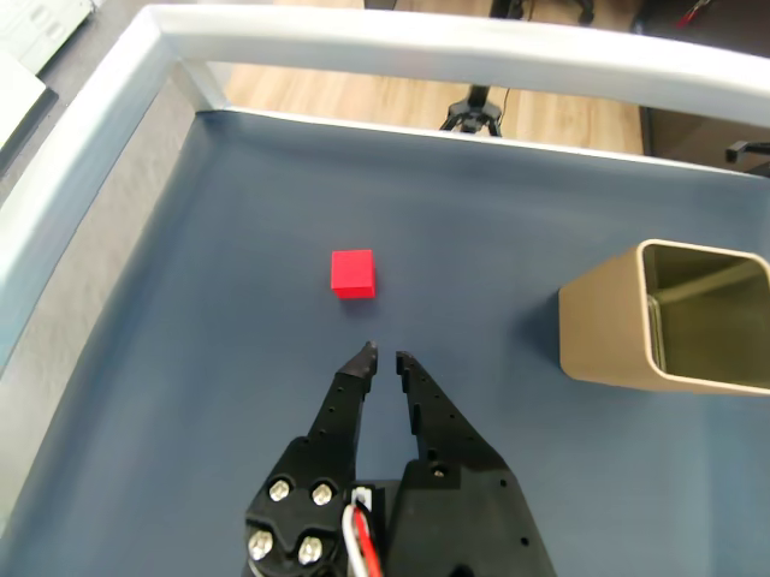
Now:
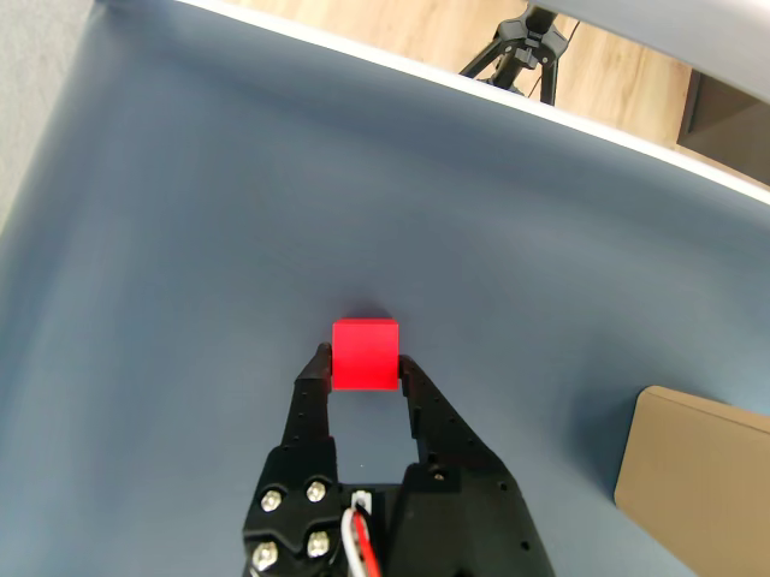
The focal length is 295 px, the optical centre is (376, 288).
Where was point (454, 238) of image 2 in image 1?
[424, 264]
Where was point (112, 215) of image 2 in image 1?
[213, 275]
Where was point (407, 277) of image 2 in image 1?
[396, 290]
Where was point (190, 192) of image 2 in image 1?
[261, 258]
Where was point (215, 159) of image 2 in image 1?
[276, 239]
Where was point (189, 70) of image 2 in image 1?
[263, 198]
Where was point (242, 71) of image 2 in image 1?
[292, 195]
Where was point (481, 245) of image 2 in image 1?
[442, 266]
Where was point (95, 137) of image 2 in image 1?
[208, 235]
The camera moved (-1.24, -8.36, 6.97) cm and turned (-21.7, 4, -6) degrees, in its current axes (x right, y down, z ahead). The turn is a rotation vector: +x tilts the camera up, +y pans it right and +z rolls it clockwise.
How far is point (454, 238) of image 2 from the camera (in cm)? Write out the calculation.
Match in image 1: (424, 264)
Lens distortion: small
Without the rotation = (424, 264) rotated by (21.7, -4, 6) degrees = (416, 148)
Parallax in y = 148 − 238 = -90 px
Pixels from centre = 148 − 288 = -140 px
Depth = (focal length × move down − pixels from centre × move ahead) ÷ parallax = (295 × (-8.36) − (-140) × 6.97) ÷ (-90) = (-2466.2 − (-975.8)) ÷ (-90) = -1490.4 ÷ (-90) = 16.6 cm
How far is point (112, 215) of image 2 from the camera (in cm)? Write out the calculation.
Match in image 1: (213, 275)
Lens distortion: small
Without the rotation = (213, 275) rotated by (21.7, -4, 6) degrees = (174, 130)
Parallax in y = 130 − 215 = -85 px
Pixels from centre = 130 − 288 = -158 px
Depth = (focal length × move down − pixels from centre × move ahead) ÷ parallax = (295 × (-8.36) − (-158) × 6.97) ÷ (-85) = (-2466.2 − (-1101.26)) ÷ (-85) = -1364.94 ÷ (-85) = 16.1 cm
